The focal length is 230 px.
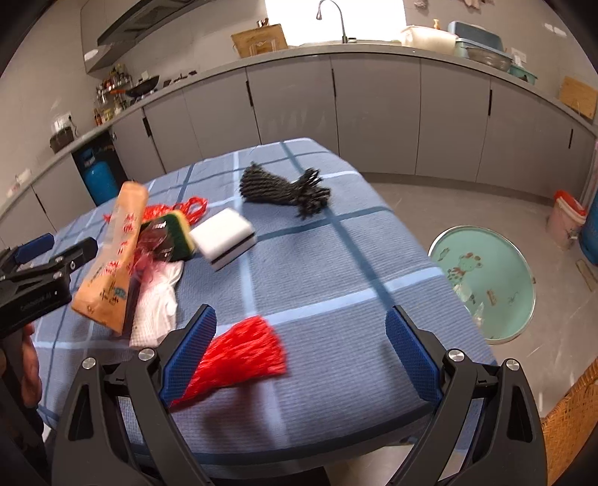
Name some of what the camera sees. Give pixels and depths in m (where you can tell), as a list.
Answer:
- blue checked cloth (336, 262): 0.210 m
- wicker basket (572, 430)
- green basin (482, 284): 0.379 m
- red mesh net (239, 355)
- white block (224, 239): 0.220 m
- bag (112, 262): 0.167 m

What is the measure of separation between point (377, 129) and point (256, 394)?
3.891 feet

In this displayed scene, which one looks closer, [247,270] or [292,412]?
[292,412]

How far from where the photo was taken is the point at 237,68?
2.918 feet

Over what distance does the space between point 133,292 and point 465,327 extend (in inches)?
12.92

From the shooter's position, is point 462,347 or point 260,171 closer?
point 462,347

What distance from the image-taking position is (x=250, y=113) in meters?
1.070

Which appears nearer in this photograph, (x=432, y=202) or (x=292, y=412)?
(x=292, y=412)

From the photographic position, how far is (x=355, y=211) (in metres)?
0.263

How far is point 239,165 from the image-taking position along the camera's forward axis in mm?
417

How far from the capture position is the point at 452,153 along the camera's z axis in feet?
3.169

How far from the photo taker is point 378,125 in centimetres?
99.0

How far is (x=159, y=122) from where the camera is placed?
1155 millimetres

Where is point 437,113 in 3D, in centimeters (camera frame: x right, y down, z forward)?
(68.1, -65.1, 84.8)

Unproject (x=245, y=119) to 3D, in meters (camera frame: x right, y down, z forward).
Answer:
(-0.293, -0.689, 1.096)

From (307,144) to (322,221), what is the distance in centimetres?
27.7

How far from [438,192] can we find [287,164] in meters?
1.090

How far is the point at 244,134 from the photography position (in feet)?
3.814
